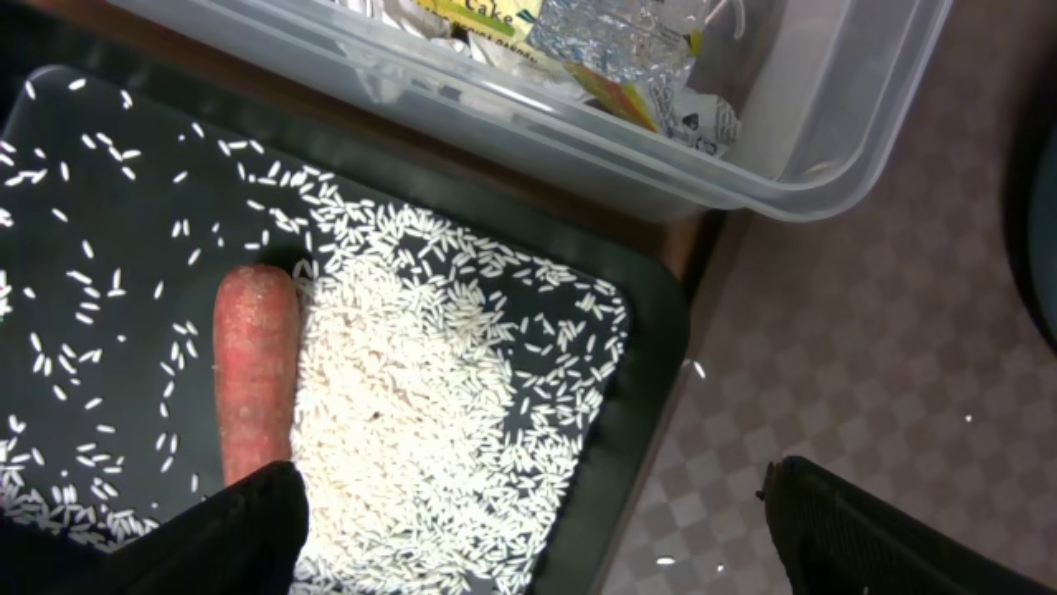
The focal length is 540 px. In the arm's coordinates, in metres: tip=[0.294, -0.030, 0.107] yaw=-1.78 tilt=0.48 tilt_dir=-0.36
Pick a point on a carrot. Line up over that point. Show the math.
Carrot: at (255, 311)
Where the gripper would land: (506, 391)
Error right in the image ≈ -0.085 m
Error up in the image ≈ 0.030 m
Image right, in the arm's axes = (cos(yaw), sin(yaw)) = (cos(-1.78), sin(-1.78)) = (-0.208, -0.978)
Image up, in the arm's axes = (-sin(yaw), cos(yaw)) = (0.978, -0.208)
Move = error right * image right + error up * image up = -0.085 * (-0.208, -0.978) + 0.030 * (0.978, -0.208) = (0.047, 0.077) m
Goal = tip + move = (0.294, -0.030) + (0.047, 0.077) = (0.341, 0.047) m
Length of the move = sqrt(0.047^2 + 0.077^2) = 0.090 m
Lined up before the move (within 0.02 m)? 0.090 >= 0.02, so no
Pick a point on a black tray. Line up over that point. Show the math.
Black tray: at (42, 42)
Where the gripper would land: (506, 391)
Error right in the image ≈ -0.173 m
Error up in the image ≈ 0.129 m
Image right, in the arm's axes = (cos(yaw), sin(yaw)) = (cos(-1.78), sin(-1.78)) = (-0.208, -0.978)
Image up, in the arm's axes = (-sin(yaw), cos(yaw)) = (0.978, -0.208)
Move = error right * image right + error up * image up = -0.173 * (-0.208, -0.978) + 0.129 * (0.978, -0.208) = (0.162, 0.142) m
Goal = tip + move = (0.294, -0.030) + (0.162, 0.142) = (0.456, 0.112) m
Length of the move = sqrt(0.162^2 + 0.142^2) = 0.215 m
Lined up before the move (within 0.02 m)? 0.215 >= 0.02, so no
